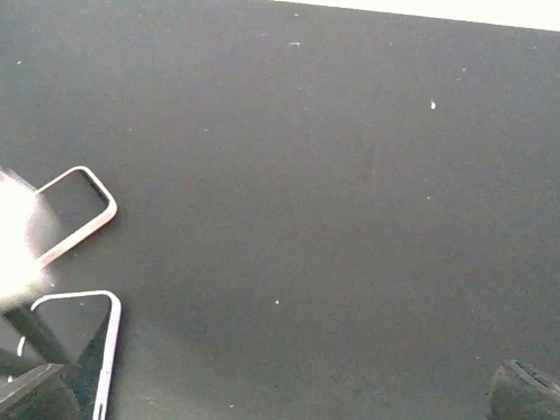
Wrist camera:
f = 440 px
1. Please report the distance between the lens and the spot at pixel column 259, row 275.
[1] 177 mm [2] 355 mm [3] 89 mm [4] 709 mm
[2]
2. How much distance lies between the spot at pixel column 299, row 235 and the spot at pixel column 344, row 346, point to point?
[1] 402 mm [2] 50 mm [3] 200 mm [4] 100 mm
[4]
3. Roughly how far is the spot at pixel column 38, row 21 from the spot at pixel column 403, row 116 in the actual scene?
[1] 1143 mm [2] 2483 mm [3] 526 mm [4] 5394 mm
[3]
